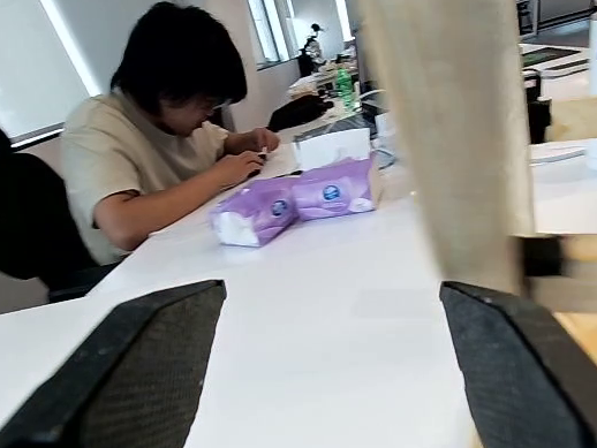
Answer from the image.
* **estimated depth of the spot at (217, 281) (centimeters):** 9.7
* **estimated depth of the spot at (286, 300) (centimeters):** 37.2
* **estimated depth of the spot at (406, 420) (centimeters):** 19.8
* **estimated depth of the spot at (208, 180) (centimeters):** 80.7
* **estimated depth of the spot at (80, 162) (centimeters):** 79.2
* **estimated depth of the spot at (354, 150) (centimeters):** 52.8
